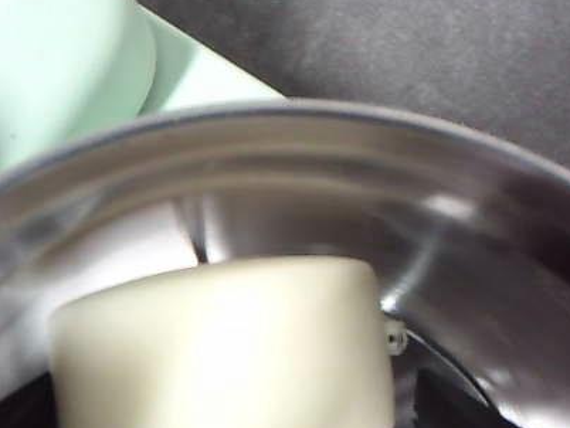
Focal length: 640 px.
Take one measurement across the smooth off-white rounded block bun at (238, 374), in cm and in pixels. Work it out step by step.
True size ~ 5.6 cm
Edges: (58, 402), (386, 353)
Size in the image = sqrt((386 - 58)**2 + (402 - 353)**2) = 332 px
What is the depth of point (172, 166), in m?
0.096
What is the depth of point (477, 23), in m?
0.233
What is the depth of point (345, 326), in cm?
10.2
